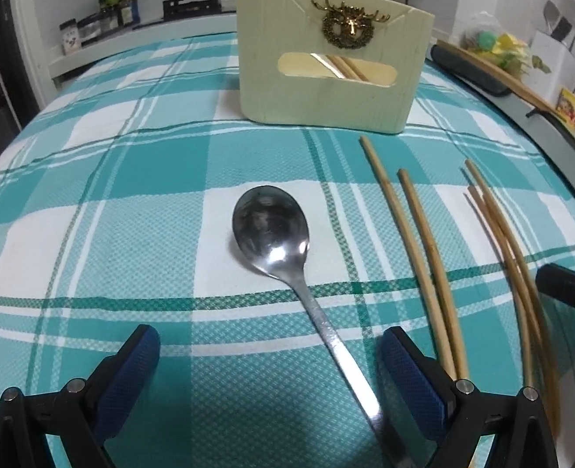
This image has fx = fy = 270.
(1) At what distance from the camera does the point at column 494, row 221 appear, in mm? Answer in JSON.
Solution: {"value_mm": 165}
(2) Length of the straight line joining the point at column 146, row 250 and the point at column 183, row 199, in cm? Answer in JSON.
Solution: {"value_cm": 4.1}
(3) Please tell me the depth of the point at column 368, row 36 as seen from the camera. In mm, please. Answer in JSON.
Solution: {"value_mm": 155}
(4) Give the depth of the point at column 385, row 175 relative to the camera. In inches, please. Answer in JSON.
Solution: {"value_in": 7.0}
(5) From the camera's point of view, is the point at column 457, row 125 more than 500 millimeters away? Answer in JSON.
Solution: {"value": false}
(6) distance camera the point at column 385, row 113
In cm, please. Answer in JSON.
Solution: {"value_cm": 21.0}
